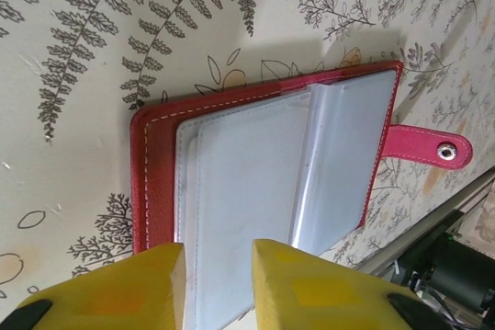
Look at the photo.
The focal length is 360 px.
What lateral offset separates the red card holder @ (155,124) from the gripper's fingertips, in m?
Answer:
0.017 m to the left
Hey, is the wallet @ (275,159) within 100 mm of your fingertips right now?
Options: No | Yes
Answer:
Yes
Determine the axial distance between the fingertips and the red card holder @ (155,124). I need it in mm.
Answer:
16 mm
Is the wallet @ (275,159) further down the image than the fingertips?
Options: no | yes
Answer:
no
